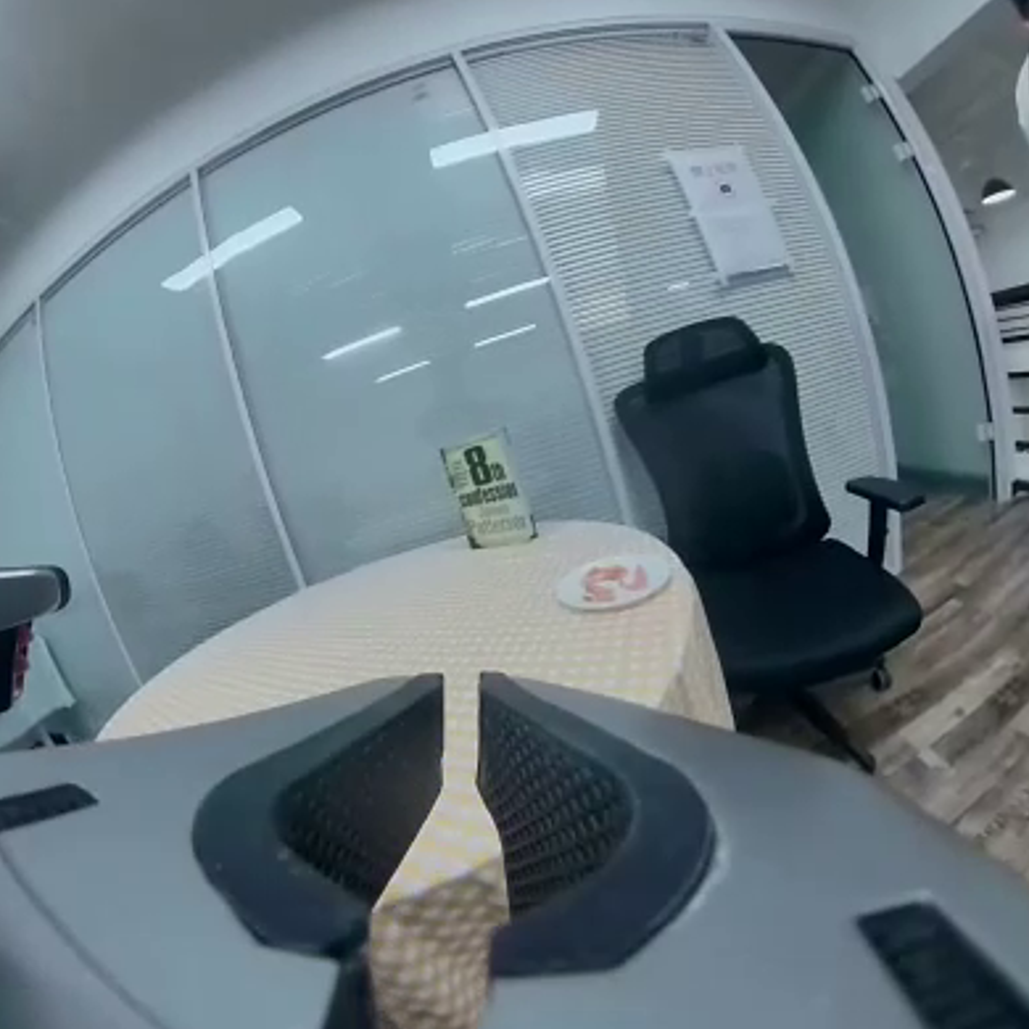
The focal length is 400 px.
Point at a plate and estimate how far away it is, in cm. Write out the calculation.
Position in the image: (616, 587)
Edges: (558, 596), (676, 567)
Apparent size = sqrt((676 - 558)^2 + (596 - 567)^2) = 122 px
Physical size ≈ 16.1 cm
Depth = focal length * physical size / apparent size = 400 * 16.1 / 122 = 52.8 cm
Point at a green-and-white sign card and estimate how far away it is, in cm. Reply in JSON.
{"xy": [484, 492], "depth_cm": 88.2}
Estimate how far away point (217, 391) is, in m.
1.27
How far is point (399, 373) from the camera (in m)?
1.21
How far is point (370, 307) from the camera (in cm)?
119.2
